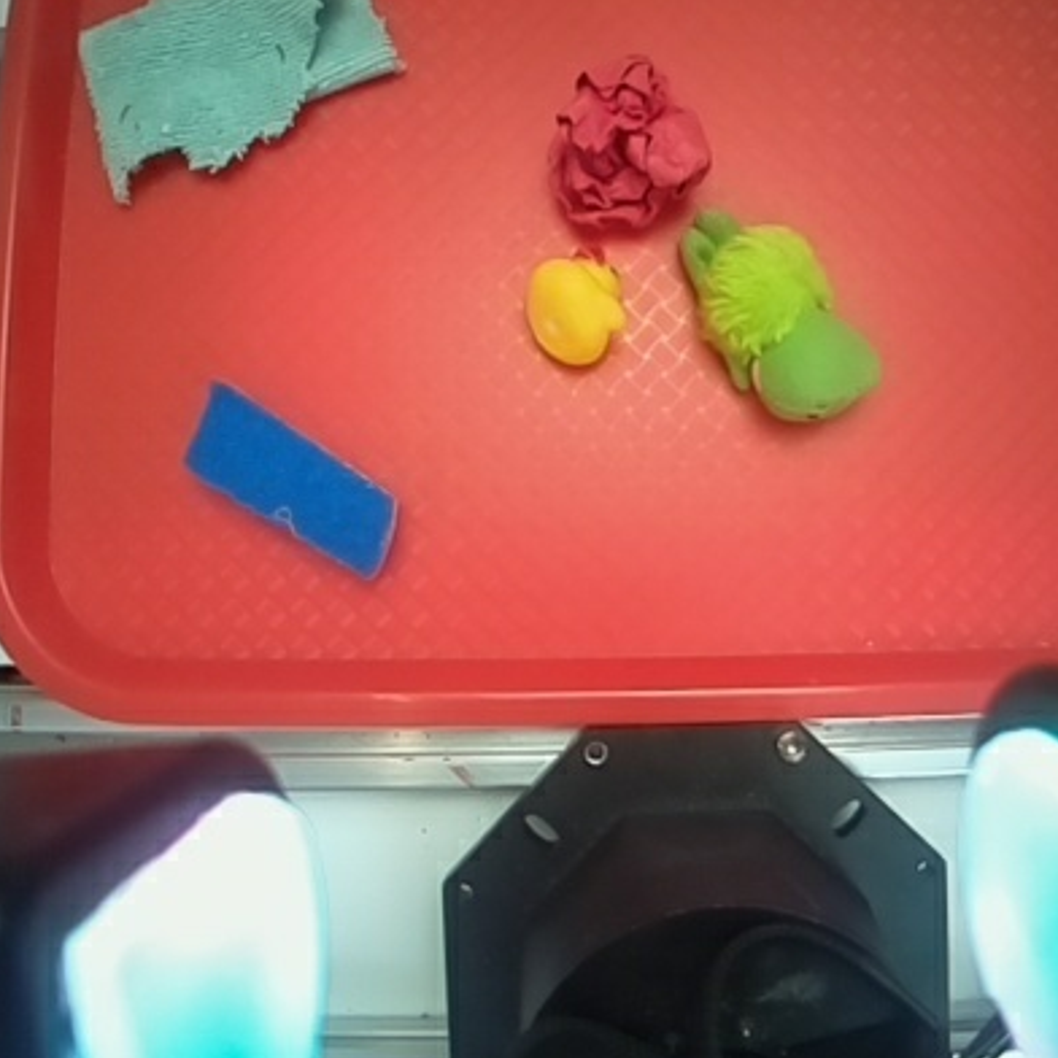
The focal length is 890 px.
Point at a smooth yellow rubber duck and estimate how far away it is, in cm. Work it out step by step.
Position in the image: (576, 309)
Opposite edges: (574, 257), (574, 365)
Apparent size = 365 - 257 = 108 px
True size ≈ 3.2 cm
Distance = focal length * true size / apparent size = 890 * 3.2 / 108 = 26.4 cm
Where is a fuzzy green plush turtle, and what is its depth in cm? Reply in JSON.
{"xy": [781, 319], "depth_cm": 26.2}
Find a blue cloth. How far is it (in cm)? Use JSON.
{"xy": [225, 63], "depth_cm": 28.0}
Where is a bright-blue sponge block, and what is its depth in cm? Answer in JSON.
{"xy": [292, 479], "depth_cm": 26.5}
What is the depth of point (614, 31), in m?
0.30
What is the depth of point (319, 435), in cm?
28.1
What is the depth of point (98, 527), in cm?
27.6
